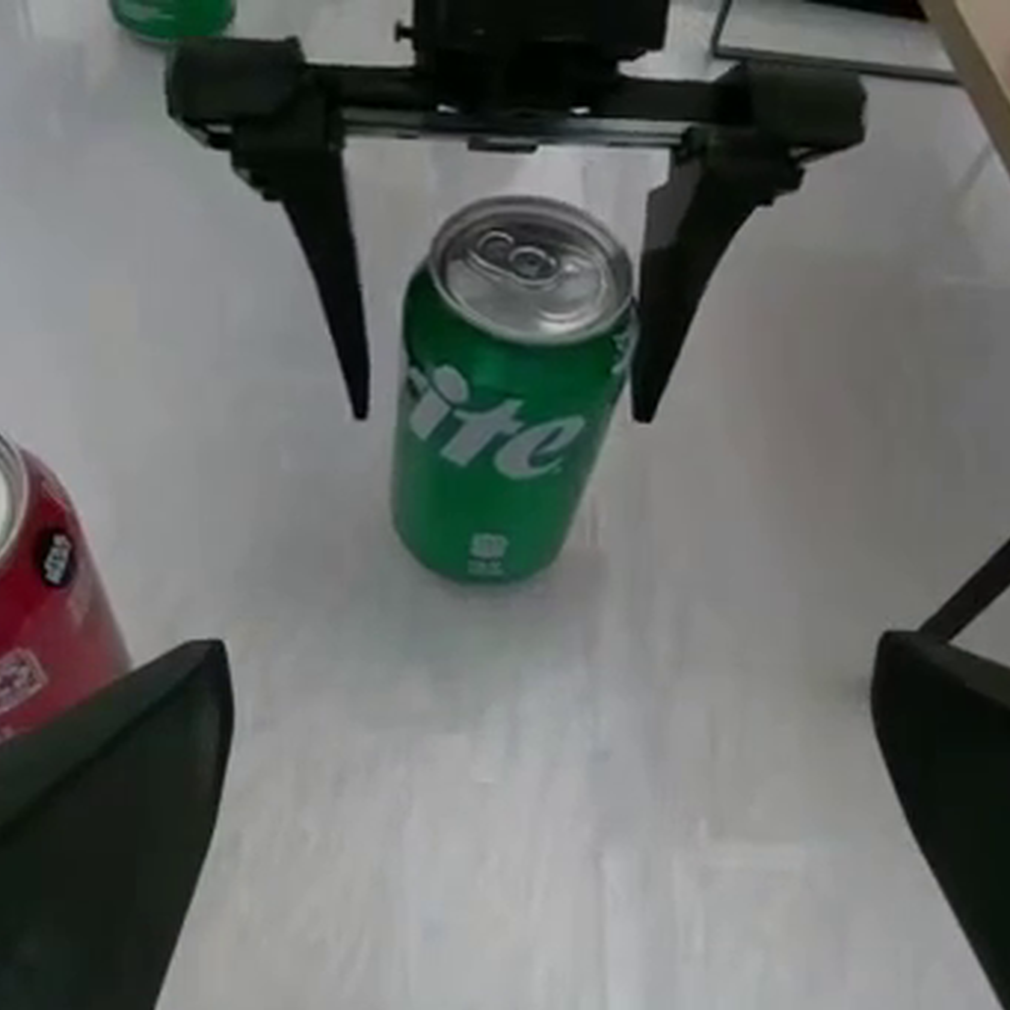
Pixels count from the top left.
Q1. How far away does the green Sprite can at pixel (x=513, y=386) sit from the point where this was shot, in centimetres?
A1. Around 25.5 cm.

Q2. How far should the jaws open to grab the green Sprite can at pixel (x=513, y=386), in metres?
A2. Around 0.062 m.

